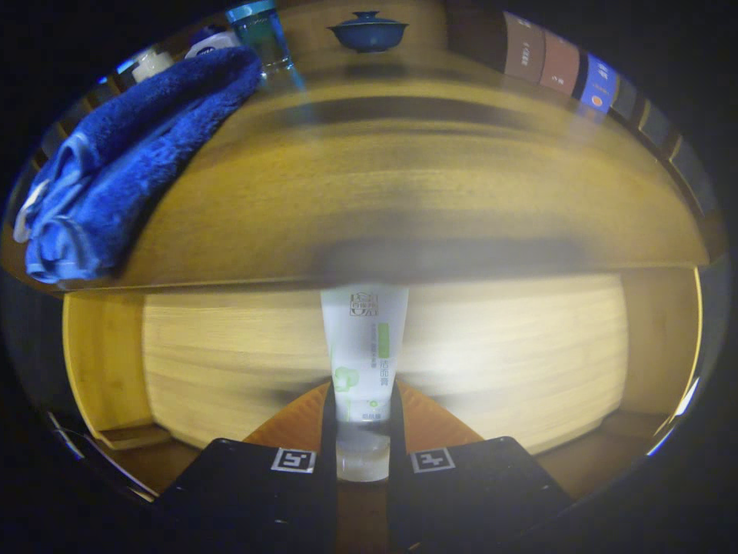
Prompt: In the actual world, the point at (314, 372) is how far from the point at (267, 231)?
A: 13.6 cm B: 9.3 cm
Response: B

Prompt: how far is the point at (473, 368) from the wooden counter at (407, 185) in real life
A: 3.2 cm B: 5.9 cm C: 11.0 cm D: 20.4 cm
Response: C

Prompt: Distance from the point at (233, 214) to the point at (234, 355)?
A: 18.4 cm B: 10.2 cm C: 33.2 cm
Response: B

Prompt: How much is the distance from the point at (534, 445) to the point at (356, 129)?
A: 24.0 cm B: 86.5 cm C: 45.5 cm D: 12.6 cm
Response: A

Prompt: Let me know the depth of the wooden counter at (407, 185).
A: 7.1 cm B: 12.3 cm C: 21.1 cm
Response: A

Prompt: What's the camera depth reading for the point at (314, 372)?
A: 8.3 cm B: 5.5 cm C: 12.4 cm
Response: C

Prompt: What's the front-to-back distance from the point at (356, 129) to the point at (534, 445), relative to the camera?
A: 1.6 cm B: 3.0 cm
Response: B

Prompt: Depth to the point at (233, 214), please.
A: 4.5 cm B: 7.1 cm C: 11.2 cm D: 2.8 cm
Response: B

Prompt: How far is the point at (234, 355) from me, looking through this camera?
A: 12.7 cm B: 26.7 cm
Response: A

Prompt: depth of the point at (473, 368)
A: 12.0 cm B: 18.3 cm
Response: A

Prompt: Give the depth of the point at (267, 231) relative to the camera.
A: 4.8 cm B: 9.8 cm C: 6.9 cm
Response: C

